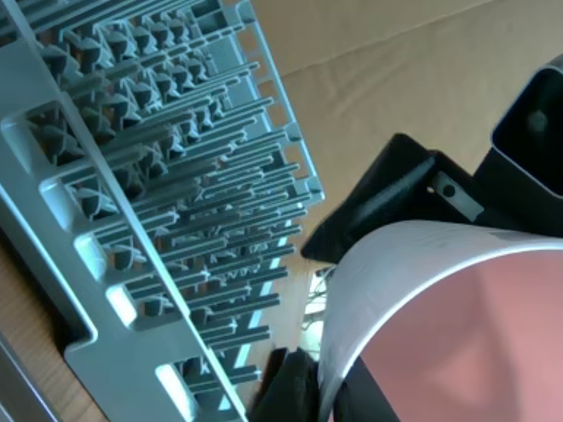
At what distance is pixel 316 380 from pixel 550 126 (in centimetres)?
14.6

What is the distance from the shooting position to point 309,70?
86.9 cm

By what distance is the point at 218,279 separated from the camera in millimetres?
540

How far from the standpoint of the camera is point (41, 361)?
0.332 m

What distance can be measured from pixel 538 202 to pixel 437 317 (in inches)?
3.45

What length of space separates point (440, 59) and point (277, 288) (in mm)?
495

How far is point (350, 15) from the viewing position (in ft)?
2.679

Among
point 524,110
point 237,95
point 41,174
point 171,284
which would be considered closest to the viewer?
point 524,110

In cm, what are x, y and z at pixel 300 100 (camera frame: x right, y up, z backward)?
(3.8, 20.9, -89.5)

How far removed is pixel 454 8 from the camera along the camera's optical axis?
78.7 centimetres

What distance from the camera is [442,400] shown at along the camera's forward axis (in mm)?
137

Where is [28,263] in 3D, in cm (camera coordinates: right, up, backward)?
(-16.7, -3.5, -33.0)

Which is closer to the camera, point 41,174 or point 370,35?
point 41,174

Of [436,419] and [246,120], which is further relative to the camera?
[246,120]

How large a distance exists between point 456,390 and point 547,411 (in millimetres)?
25

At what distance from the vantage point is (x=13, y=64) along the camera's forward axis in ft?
0.861

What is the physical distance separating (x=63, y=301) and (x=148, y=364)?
0.236 feet

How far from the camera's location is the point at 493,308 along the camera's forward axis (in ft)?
0.433

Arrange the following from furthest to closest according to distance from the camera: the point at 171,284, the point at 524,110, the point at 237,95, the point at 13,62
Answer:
the point at 237,95 → the point at 171,284 → the point at 13,62 → the point at 524,110

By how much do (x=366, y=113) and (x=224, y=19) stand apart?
0.323 metres

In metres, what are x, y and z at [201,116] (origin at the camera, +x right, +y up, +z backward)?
(-0.102, 0.122, -0.622)

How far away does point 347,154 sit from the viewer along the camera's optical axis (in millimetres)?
923
